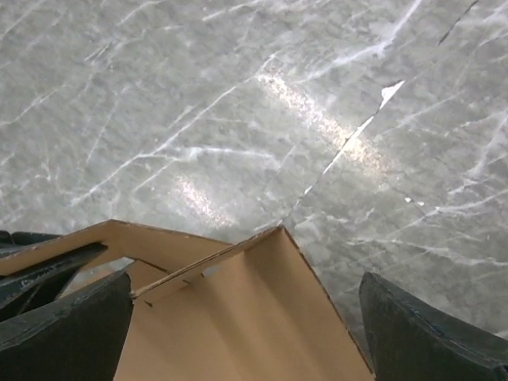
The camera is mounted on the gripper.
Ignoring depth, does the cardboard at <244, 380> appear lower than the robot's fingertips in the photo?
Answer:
yes
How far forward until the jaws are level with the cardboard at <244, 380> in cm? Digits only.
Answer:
5.5
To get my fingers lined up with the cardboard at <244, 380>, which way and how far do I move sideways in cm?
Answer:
left: 1.0
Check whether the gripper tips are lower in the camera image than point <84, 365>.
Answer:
no
